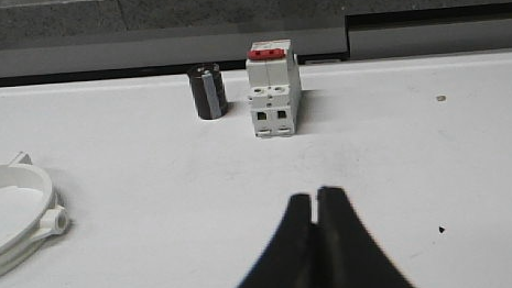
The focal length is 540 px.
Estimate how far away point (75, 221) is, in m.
0.40
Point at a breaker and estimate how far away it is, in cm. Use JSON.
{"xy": [272, 67], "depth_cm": 45.3}
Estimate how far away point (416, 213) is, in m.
0.37
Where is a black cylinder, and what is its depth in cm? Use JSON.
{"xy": [206, 76], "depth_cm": 48.5}
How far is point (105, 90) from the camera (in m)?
0.58
